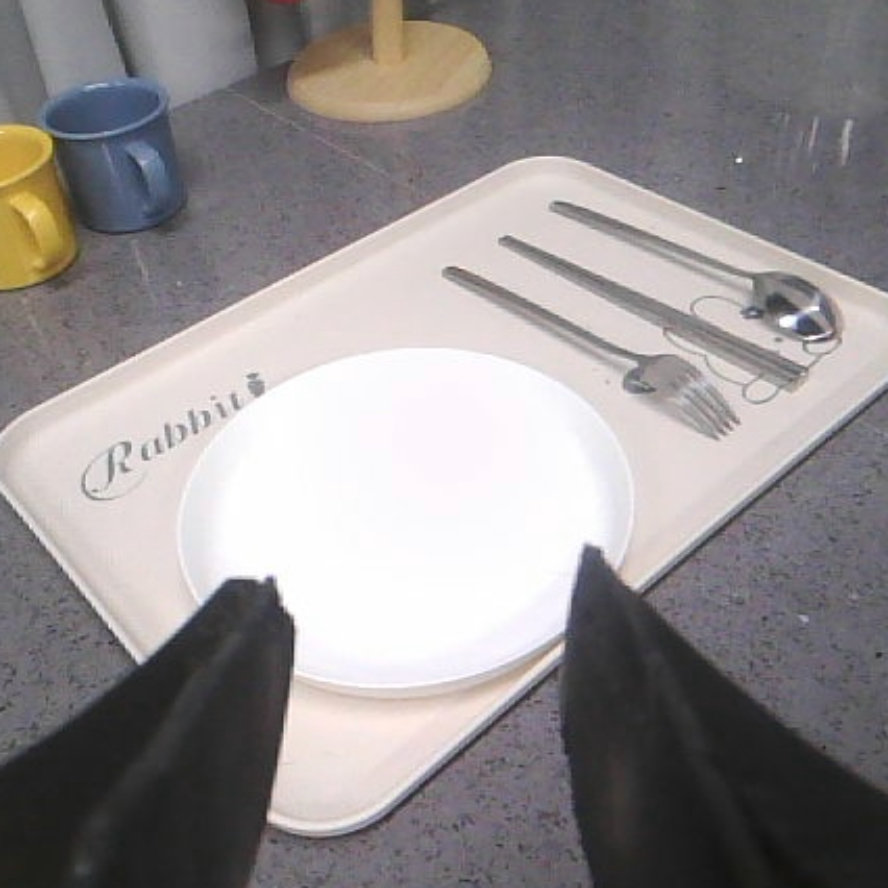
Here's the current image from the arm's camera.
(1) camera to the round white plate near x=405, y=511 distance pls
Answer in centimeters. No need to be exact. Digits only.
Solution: 43
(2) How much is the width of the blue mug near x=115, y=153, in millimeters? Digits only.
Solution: 65
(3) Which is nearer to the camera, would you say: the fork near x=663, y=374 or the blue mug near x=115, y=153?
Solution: fork
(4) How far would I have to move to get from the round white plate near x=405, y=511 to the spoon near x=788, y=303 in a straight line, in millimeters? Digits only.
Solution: 227
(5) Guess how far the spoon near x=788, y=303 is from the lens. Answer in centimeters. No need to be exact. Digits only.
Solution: 51
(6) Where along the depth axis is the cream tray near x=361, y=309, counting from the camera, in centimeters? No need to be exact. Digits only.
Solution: 54
